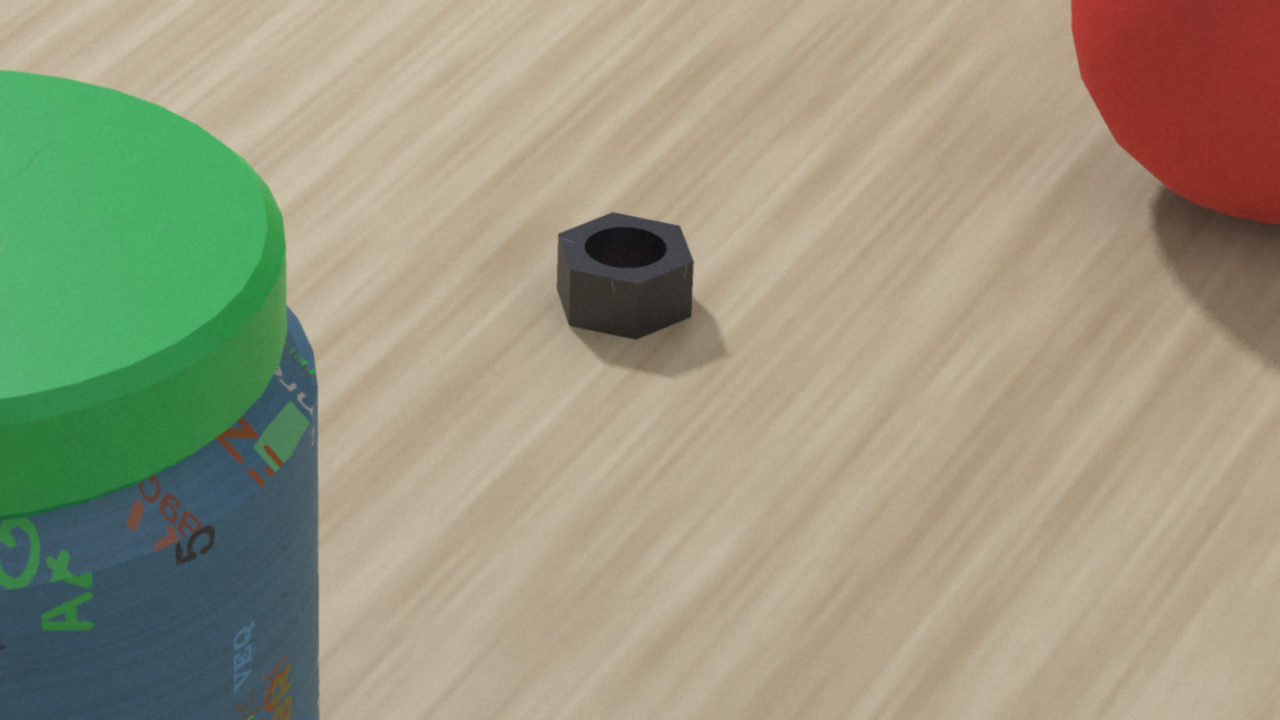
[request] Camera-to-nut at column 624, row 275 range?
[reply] 70.2cm
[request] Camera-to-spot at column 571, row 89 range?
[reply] 77.5cm
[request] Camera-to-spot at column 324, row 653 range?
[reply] 63.3cm
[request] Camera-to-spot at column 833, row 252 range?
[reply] 73.1cm
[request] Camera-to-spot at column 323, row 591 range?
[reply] 64.5cm
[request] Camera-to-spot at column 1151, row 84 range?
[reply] 71.5cm
